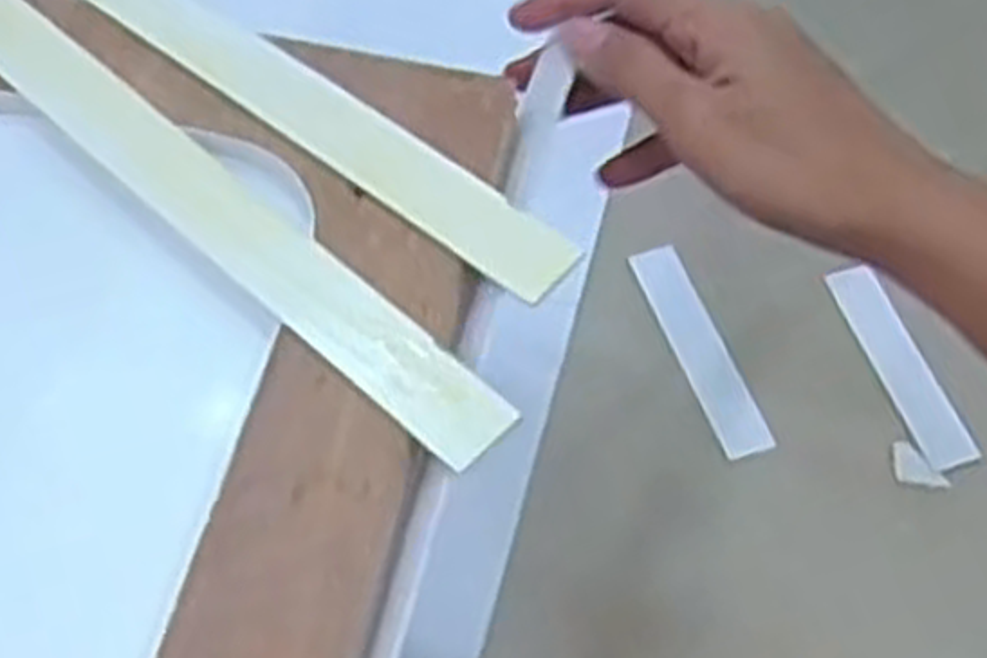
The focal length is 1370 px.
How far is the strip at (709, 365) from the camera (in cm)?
71.8
